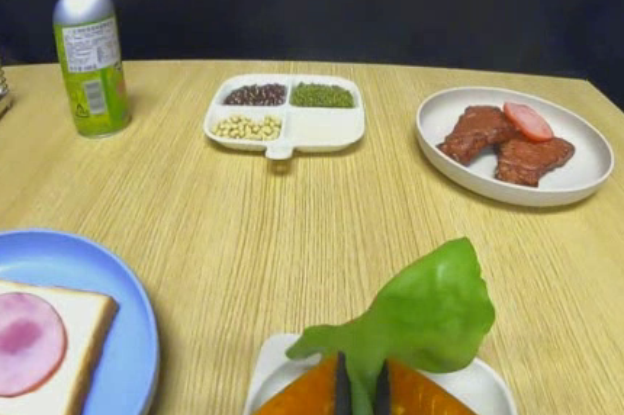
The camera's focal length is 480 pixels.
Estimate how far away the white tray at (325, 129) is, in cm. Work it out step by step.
Actual span ~ 16.6 cm
Edges: (205, 116), (364, 116)
Span in the image = 364 - 205 = 159 px
Depth = focal length * actual span / span in the image = 480 * 16.6 / 159 = 50.1 cm
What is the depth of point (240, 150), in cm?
44.2
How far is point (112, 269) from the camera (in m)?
0.260
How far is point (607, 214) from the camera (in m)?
0.395
